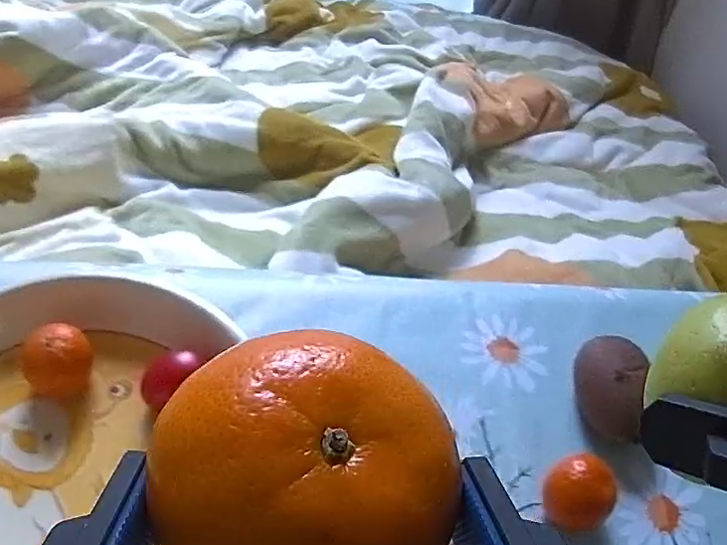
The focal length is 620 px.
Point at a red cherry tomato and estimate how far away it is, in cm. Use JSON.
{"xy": [171, 362], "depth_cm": 27.9}
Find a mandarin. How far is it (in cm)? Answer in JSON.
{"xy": [303, 470], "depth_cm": 9.2}
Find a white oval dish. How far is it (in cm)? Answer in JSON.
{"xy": [115, 304], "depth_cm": 30.7}
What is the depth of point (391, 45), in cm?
98.9
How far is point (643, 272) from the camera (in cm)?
60.8
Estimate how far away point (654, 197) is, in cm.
77.2
